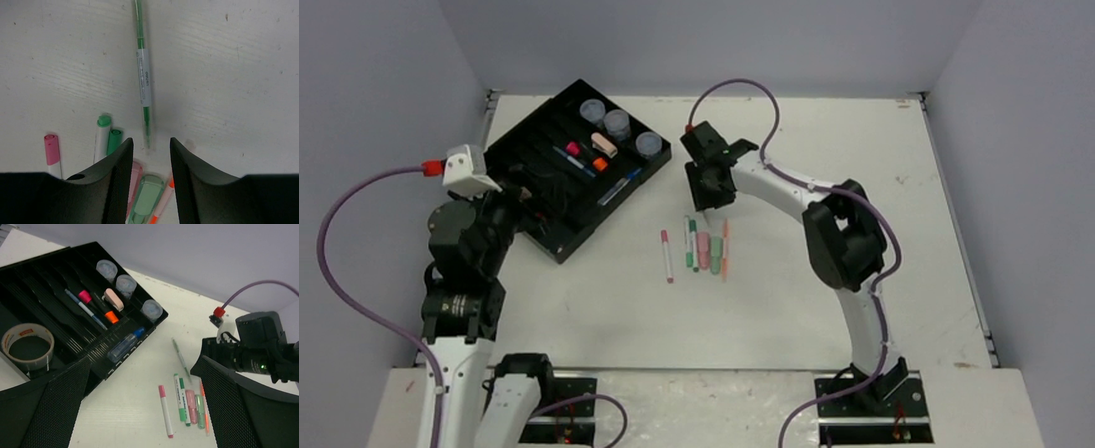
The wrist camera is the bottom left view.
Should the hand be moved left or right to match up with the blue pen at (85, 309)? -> left
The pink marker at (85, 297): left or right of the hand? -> left
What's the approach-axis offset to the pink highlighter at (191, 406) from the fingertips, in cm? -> ~10.1 cm
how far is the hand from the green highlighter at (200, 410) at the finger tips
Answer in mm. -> ~396 mm
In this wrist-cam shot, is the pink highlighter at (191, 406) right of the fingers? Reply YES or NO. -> YES
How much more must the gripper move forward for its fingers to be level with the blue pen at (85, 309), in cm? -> ~28.9 cm
